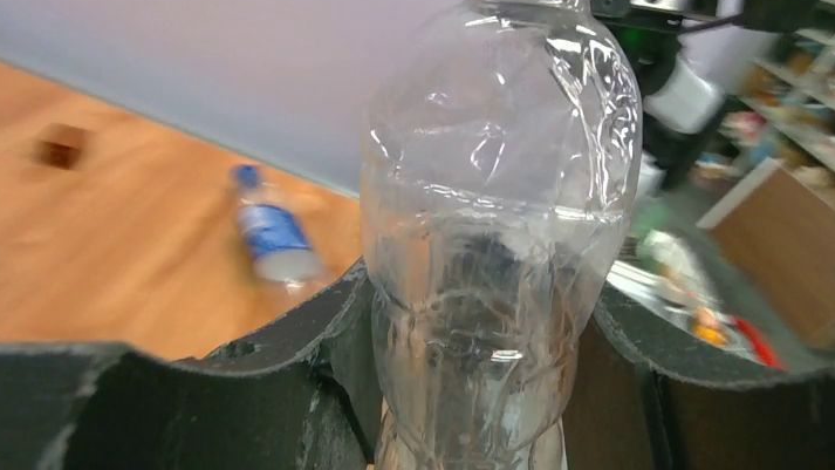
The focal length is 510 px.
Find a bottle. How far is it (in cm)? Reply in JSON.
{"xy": [502, 201], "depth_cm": 8.4}
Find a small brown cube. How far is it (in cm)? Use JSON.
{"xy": [60, 145], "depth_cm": 52.4}
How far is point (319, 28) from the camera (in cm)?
69.4
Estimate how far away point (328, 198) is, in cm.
68.3
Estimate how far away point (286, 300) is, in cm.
52.5
